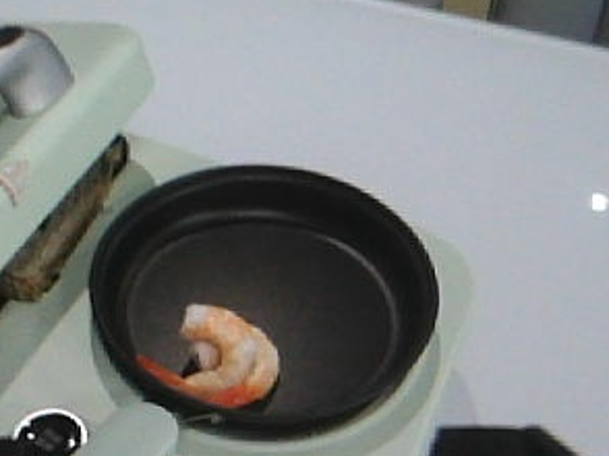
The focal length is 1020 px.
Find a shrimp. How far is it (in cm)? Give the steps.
Position in the image: (237, 357)
Edges: (181, 335), (267, 393)
Span in the image = √((267 - 181)² + (393 - 335)²) = 104 px
Physical span ≈ 4.6 cm
Depth = focal length · physical span / span in the image = 1020 · 4.6 / 104 = 45.1 cm
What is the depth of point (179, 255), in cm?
52.1
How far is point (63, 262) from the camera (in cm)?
51.0
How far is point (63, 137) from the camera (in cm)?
47.1
